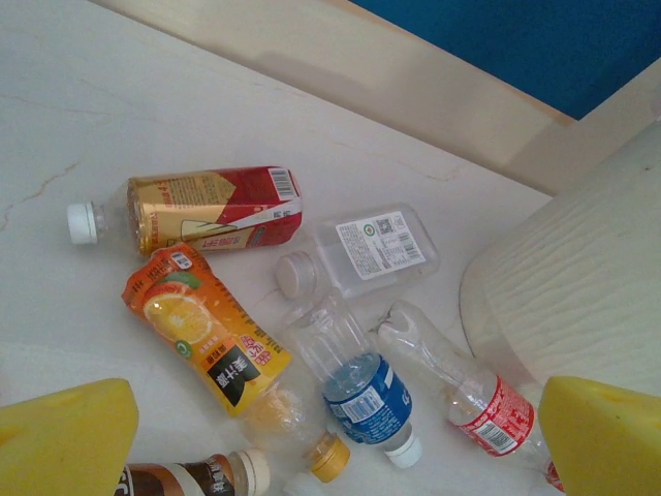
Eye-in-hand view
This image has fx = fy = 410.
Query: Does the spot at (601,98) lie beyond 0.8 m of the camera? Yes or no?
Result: no
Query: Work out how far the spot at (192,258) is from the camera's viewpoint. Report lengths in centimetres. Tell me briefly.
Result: The spot at (192,258) is at a depth of 30.0 cm.
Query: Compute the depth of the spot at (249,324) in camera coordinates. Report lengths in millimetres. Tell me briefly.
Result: Relative to the camera, the spot at (249,324) sits at a depth of 299 mm.
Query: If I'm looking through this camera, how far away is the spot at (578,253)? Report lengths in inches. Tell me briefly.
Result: From the viewpoint of this photo, the spot at (578,253) is 13.3 in away.
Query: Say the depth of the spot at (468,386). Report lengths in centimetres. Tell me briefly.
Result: Measured from the camera, the spot at (468,386) is 36.3 cm away.
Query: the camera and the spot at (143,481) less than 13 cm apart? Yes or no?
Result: no
